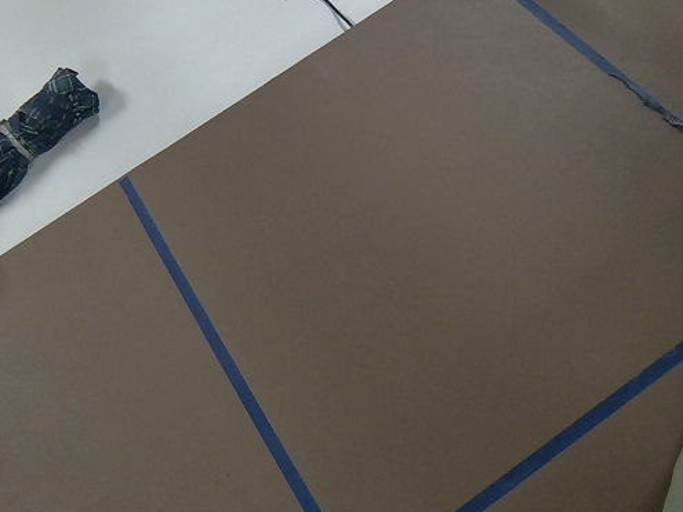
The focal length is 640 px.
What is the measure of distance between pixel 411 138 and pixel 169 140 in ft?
1.032

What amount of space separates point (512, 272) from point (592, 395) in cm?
10.4

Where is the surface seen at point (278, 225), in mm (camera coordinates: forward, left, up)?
(546, 54, 26)

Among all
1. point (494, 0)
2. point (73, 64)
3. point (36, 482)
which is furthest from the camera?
point (73, 64)

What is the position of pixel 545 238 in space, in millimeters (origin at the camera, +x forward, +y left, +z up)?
(500, -158, 14)

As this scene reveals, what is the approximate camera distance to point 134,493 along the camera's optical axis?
479 millimetres

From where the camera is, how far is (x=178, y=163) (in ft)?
1.932

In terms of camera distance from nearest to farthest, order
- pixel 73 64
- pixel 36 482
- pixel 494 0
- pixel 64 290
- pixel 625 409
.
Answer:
pixel 625 409 < pixel 36 482 < pixel 64 290 < pixel 494 0 < pixel 73 64

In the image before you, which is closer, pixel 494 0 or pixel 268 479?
pixel 268 479

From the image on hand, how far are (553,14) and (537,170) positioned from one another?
0.165 meters

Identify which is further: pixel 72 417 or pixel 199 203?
pixel 199 203

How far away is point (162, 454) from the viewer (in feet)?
1.595

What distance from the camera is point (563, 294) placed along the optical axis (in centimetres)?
48.1

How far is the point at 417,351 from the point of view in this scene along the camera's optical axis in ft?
1.586

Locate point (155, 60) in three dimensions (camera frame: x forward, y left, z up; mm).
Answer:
(785, 231, 243)

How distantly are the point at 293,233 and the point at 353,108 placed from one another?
0.133 m

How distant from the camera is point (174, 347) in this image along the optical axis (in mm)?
518

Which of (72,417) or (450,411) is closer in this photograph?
(450,411)

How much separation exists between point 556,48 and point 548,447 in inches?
13.42

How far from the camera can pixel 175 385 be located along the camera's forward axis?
0.506m

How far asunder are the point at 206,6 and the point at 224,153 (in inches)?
12.75

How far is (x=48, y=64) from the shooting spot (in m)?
0.814

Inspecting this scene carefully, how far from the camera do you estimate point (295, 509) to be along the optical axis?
17.88 inches
